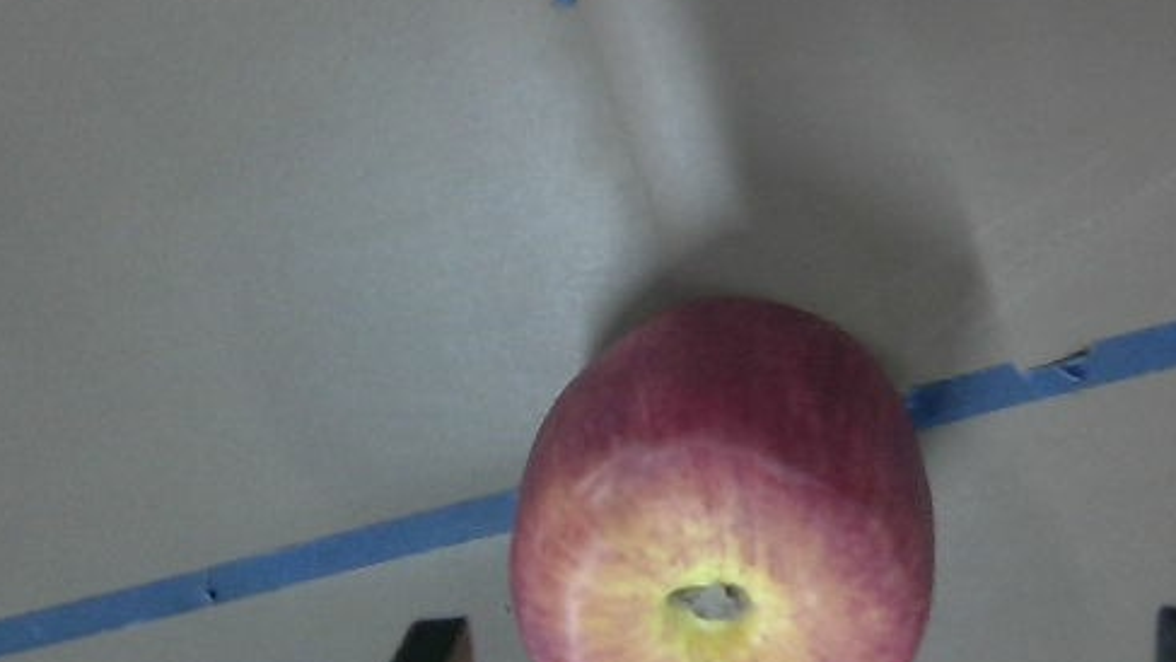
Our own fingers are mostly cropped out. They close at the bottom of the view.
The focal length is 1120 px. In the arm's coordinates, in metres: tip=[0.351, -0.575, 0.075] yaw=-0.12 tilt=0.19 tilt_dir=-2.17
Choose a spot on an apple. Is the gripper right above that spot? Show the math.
Apple: pixel (723, 547)
Going straight down, the gripper lands at: (809, 578)
Error right in the image: about -0.014 m
Error up in the image: about 0.004 m
Image right, in the arm's axes = (cos(yaw), sin(yaw)) = (cos(-0.12), sin(-0.12)) = (0.993, -0.120)
Image up, in the arm's axes = (-sin(yaw), cos(yaw)) = (0.120, 0.993)
Move = error right * image right + error up * image up = -0.014 * (0.993, -0.120) + 0.004 * (0.120, 0.993) = (-0.013, 0.006) m
Target = tip + move = (0.351, -0.575) + (-0.013, 0.006) = (0.338, -0.569) m
Length of the move = sqrt((-0.013)^2 + 0.006^2) = 0.014 m
Lined up (within 0.02 m)? 0.014 < 0.02, so yes
